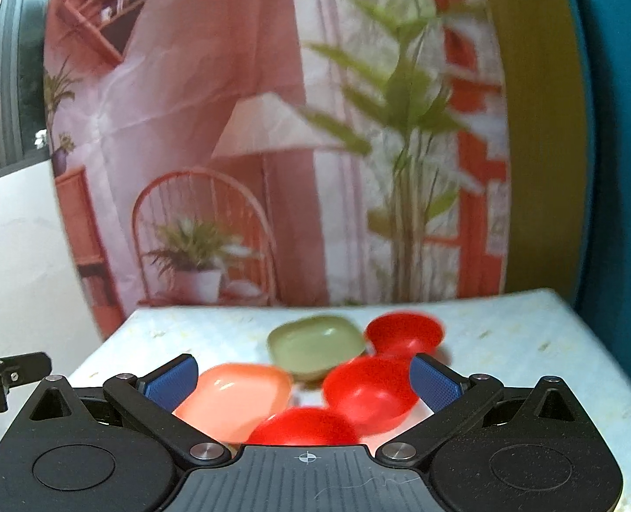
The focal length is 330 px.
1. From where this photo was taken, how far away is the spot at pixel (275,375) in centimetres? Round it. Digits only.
42
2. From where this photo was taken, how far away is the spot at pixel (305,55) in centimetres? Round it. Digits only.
56
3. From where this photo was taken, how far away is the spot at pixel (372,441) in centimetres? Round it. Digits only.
32
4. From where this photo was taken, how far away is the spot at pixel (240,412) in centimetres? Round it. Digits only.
39
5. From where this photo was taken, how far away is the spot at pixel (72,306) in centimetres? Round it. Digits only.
97
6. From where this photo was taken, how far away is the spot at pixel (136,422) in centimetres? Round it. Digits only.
6
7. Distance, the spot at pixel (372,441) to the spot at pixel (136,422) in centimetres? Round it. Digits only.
33
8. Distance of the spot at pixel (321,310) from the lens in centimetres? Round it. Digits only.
66
